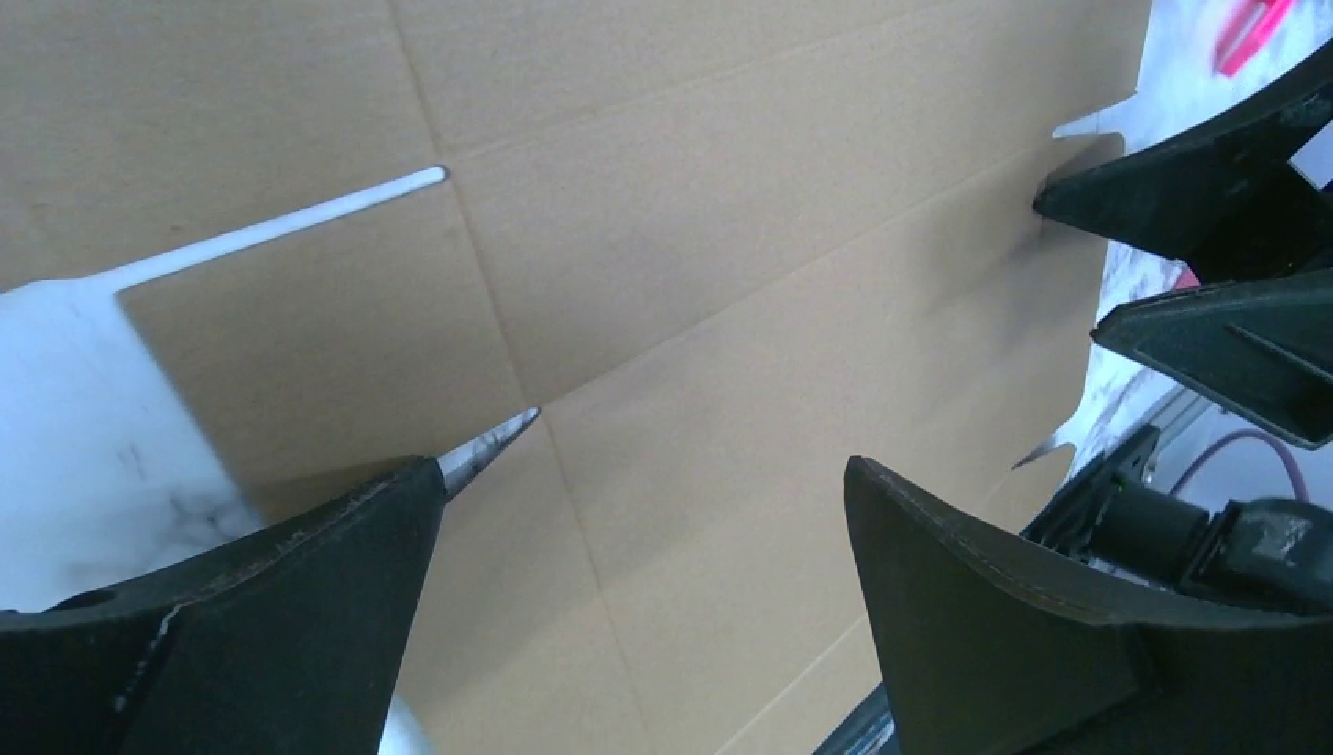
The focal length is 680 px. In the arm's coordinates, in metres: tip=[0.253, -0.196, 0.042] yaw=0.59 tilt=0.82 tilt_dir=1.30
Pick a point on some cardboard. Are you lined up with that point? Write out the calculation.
Cardboard: at (728, 258)
Going straight down, the gripper lands at: (565, 425)
Offset right in the image ≈ 0.054 m
Offset up in the image ≈ 0.035 m
Image right, in the arm's axes = (cos(yaw), sin(yaw)) = (cos(0.59), sin(0.59)) = (0.831, 0.556)
Image up, in the arm's axes = (-sin(yaw), cos(yaw)) = (-0.556, 0.831)
Move = offset right * image right + offset up * image up = 0.054 * (0.831, 0.556) + 0.035 * (-0.556, 0.831) = (0.025, 0.059) m
New position = tip + move = (0.253, -0.196) + (0.025, 0.059) = (0.278, -0.137) m
Distance to move = sqrt(0.025^2 + 0.059^2) = 0.064 m
Lined up (within 0.02 m)? 0.064 >= 0.02, so no
